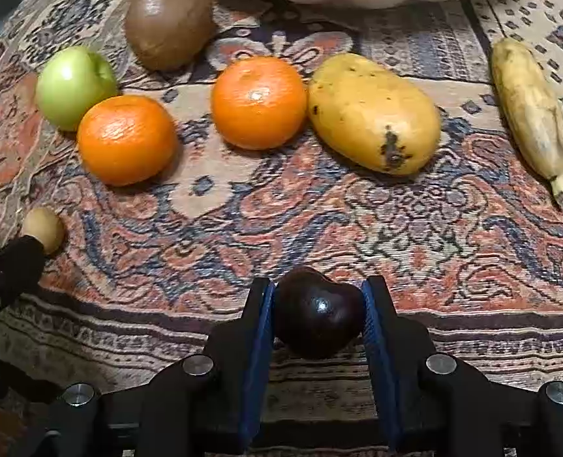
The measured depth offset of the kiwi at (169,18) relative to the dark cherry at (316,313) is 8.5 cm.
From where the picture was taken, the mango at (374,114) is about 15.4 cm away.
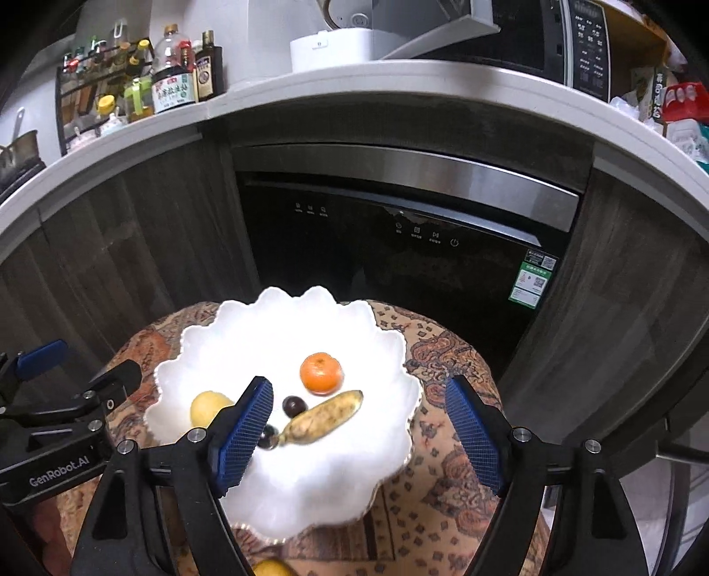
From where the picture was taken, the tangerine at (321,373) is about 28.3 cm away.
